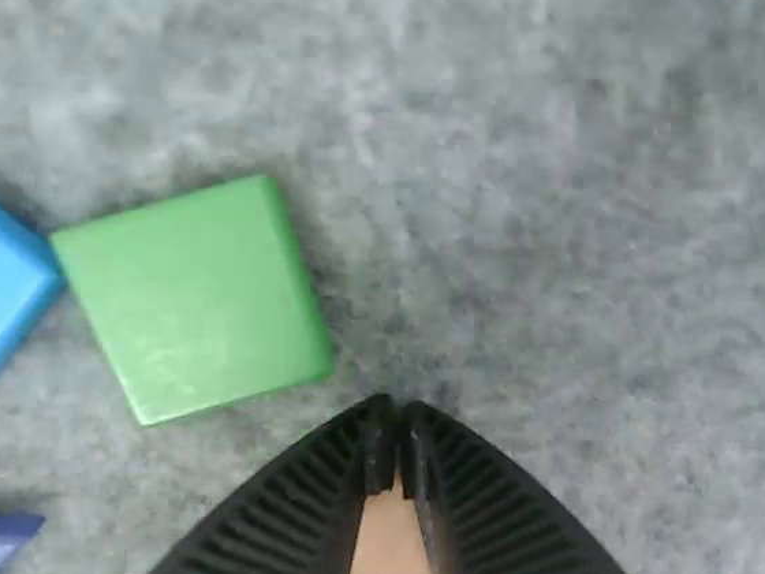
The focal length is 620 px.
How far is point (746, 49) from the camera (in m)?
0.11
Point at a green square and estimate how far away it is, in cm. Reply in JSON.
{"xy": [191, 315], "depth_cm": 10.5}
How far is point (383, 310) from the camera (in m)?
0.12
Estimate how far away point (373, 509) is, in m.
0.12
